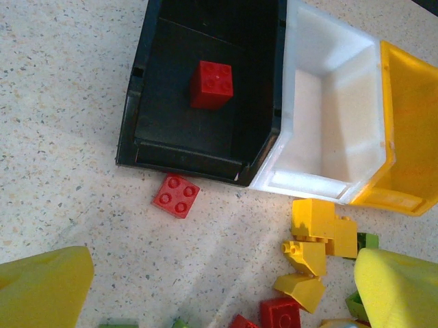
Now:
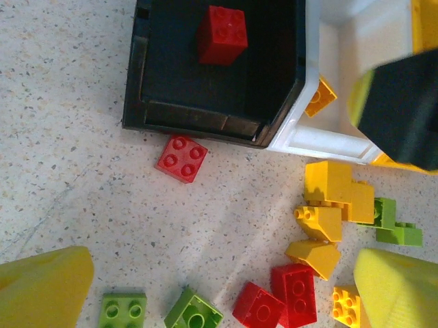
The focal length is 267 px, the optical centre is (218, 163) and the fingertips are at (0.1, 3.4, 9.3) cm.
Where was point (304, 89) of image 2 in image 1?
[280, 137]
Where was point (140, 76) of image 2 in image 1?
[133, 122]
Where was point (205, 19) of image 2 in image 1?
[197, 71]
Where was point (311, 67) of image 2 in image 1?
[286, 118]
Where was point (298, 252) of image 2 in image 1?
[284, 286]
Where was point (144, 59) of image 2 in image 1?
[136, 109]
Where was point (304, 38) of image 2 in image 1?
[281, 94]
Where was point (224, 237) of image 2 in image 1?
[215, 270]
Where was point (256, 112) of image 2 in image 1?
[240, 153]
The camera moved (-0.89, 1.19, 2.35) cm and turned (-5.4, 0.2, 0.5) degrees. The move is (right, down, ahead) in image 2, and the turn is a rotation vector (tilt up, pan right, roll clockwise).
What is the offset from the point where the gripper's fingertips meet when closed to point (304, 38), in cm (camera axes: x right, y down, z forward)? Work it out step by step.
Same point in image 1: (281, 94)
Lens distortion: small
Corrected for the turn = (281, 94) rotated by (5.4, -0.2, -0.5) degrees = (281, 66)
Shift in y = 66 − 38 = 28 px
Pixels from centre = 66 − 163 = -97 px
Depth = (focal length × move down − pixels from centre × move ahead) / shift = (267 × 1.19 − (-97) × 2.35) / 28 = (317.73 − (-227.95)) / 28 = 545.68 / 28 = 19.5 cm
Right of the camera = (x − centre x) × depth / focal length = (304 − 218) × 19.5 / 267 = 6.3 cm
Down from the camera = (y − centre y) × depth / focal length = (38 − 163) × 19.5 / 267 = -9.1 cm
Offset = (right, down, depth) − fingertips = (6.3, -9.1, 19.5) − (0.1, 3.4, 9.3) = (6.2, -12.5, 10.2) cm
Between the fingers? no
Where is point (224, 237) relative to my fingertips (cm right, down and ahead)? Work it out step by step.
Same point in image 1: (215, 270)
Lens distortion: small
Corrected for the turn = (215, 270) rotated by (5.4, -0.2, -0.5) degrees = (215, 242)
Shift in x = 215 − 224 = -9 px, too small to triangulate
Depth by eye ≈ 23.8 cm
Right of the camera = (x − centre x) × depth / focal length = (224 − 218) × 23.8 / 267 = 0.5 cm
Down from the camera = (y − centre y) × depth / focal length = (237 − 163) × 23.8 / 267 = 6.6 cm
Offset = (right, down, depth) − fingertips = (0.5, 6.6, 23.8) − (0.1, 3.4, 9.3) = (0.4, 3.2, 14.5) cm
Between the fingers? no
